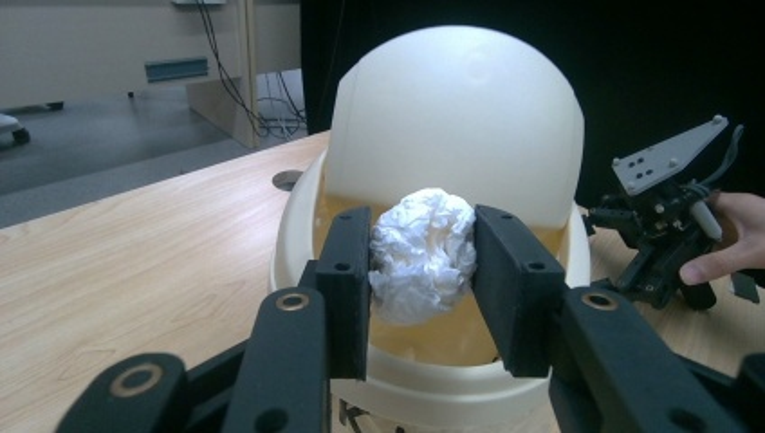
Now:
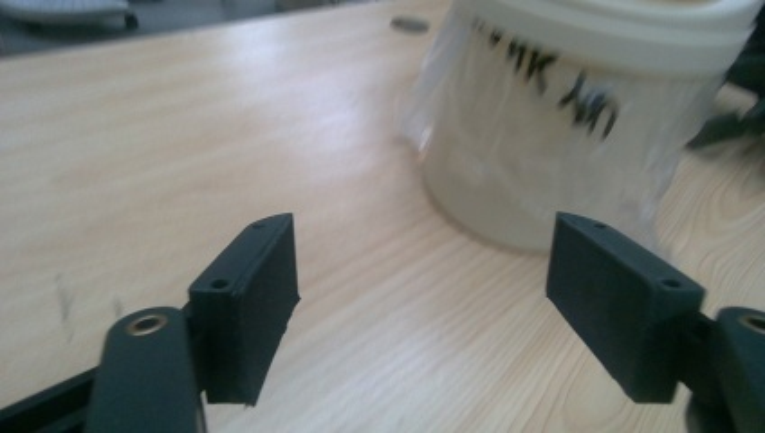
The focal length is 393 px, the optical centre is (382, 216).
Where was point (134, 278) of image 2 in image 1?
out of view
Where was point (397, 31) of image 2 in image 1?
[278, 187]
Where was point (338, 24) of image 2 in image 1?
[214, 188]
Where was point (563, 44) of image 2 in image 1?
[371, 402]
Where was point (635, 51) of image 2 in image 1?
[453, 411]
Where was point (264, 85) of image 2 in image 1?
[106, 295]
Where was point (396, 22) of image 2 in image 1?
[280, 178]
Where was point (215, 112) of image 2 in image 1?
[27, 354]
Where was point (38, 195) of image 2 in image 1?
out of view
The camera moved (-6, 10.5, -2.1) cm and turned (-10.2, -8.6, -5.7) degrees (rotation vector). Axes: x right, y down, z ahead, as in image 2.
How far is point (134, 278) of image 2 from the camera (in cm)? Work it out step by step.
In image 1: out of view, so can't triangulate
Estimated depth ~ 21.0 cm
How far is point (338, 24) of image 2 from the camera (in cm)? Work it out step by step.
In image 1: (214, 188)
Lens distortion: small
With the camera's turn undone = (214, 188) rotated by (10.2, 8.6, 5.7) degrees = (283, 106)
Disparity in y = 106 - 24 = 82 px
Pixels from centre = 106 - 216 = -110 px
Depth = (focal length * move down - pixels from centre * move ahead) / disparity = (393 * 10.5 - (-110) * (-2.1)) / 82 = (4126.5 - 231) / 82 = 3895.5 / 82 = 47.5 cm
